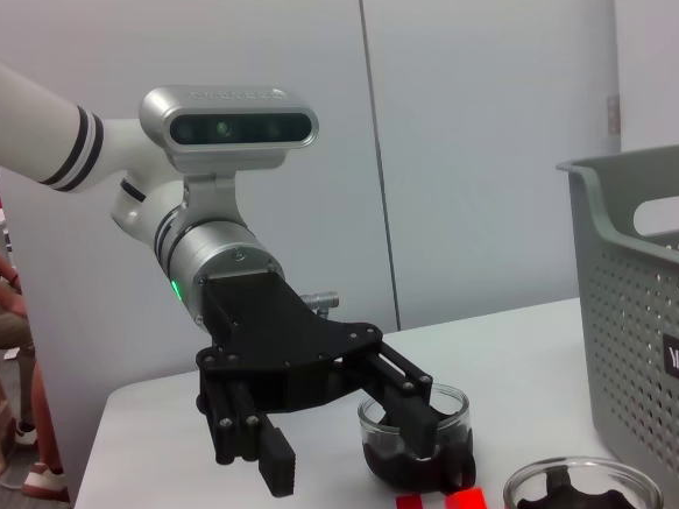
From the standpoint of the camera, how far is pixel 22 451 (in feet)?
6.669

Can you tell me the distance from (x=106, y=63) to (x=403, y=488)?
502 mm

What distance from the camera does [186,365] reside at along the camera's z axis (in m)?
0.764

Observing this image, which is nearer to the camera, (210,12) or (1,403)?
(210,12)

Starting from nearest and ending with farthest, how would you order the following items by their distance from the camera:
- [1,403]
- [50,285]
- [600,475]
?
[600,475] → [50,285] → [1,403]

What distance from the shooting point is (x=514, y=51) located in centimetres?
80.1

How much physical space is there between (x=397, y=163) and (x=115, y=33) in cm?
32.3

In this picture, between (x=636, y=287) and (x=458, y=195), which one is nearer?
(x=636, y=287)

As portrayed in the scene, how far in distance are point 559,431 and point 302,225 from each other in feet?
1.227

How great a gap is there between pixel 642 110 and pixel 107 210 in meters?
0.573

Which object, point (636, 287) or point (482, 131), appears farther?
point (482, 131)

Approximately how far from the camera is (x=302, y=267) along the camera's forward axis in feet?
2.592

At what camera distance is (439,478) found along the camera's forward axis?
45.0 cm

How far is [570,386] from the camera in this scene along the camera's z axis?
0.585m

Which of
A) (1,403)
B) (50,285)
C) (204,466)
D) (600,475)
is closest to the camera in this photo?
(600,475)

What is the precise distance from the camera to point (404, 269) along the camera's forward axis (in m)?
0.822

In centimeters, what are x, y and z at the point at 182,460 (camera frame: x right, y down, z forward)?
(-12.1, 15.9, 55.1)

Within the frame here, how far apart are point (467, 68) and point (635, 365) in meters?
0.475

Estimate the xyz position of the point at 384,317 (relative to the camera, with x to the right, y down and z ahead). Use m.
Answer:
(0.053, 0.074, 0.826)

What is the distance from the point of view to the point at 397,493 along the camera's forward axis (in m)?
0.464

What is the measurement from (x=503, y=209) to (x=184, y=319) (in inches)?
15.24

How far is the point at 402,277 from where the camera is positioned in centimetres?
82.2

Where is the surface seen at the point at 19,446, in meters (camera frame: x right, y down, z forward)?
(-0.913, 0.549, 2.058)
